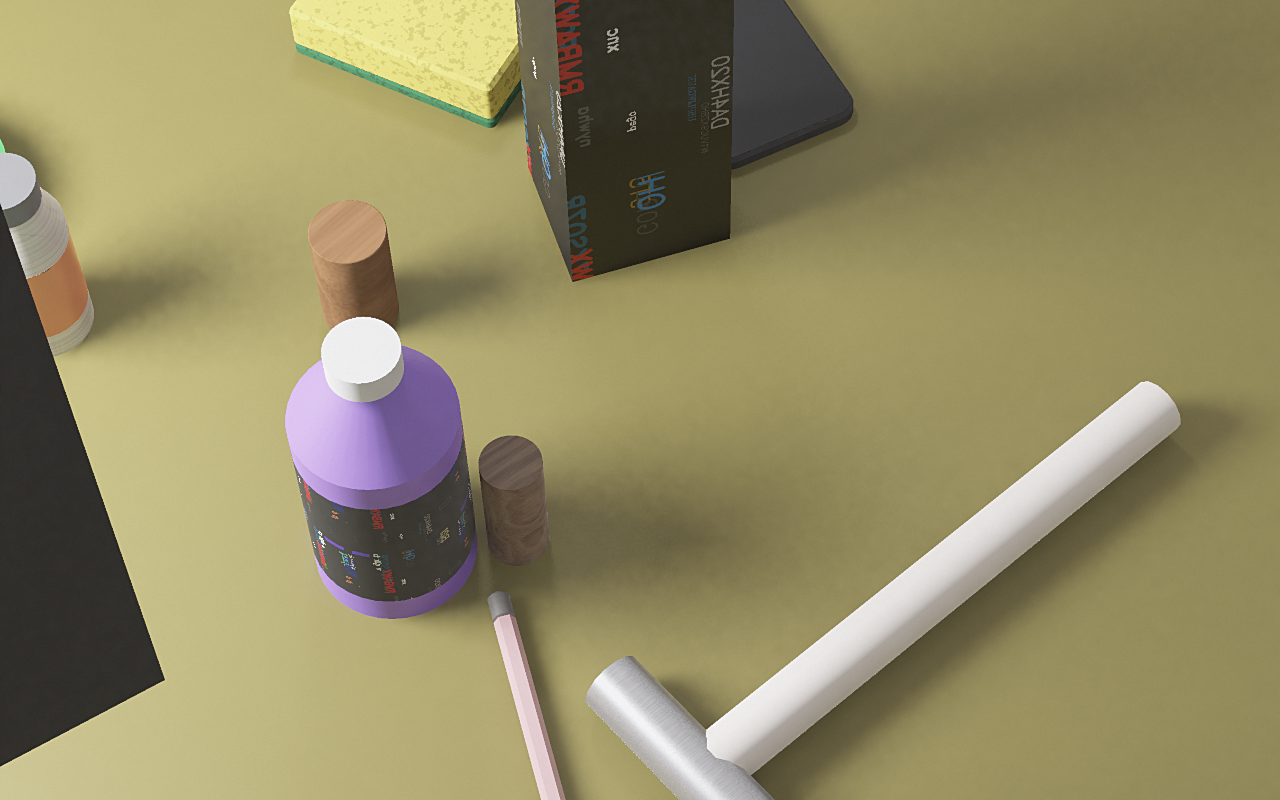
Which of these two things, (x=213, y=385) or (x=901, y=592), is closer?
(x=901, y=592)

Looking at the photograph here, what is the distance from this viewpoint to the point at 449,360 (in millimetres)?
1227

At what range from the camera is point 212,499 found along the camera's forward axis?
1190 millimetres

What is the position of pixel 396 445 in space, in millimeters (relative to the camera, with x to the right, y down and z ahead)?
(-93, 17, 1067)

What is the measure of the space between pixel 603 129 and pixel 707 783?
0.276m

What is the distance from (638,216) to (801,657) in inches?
8.66

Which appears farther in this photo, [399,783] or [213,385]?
[213,385]

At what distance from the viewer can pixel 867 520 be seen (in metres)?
1.179

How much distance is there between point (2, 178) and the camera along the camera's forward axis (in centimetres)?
116.0

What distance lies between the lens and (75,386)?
1.223m

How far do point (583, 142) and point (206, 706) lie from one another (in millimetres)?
279

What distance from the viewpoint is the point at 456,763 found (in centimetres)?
112.1

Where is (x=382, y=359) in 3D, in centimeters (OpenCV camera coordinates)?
(-9.6, -1.5, 104.9)

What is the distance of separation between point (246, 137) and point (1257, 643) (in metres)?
0.511

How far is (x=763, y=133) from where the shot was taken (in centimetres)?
128.2

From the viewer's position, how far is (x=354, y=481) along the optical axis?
3.511 feet
